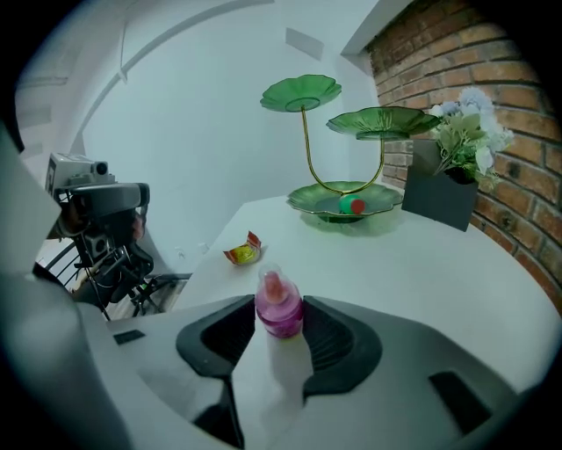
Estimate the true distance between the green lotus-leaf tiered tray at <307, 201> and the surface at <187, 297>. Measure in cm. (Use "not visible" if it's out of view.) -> 31.6
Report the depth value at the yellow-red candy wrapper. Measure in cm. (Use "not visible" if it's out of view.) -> 19.1
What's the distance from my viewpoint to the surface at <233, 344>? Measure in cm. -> 6.8
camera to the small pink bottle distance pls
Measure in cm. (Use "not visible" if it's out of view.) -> 8.6
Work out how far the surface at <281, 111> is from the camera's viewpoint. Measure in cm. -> 25.3
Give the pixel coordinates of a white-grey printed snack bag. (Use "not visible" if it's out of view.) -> not visible
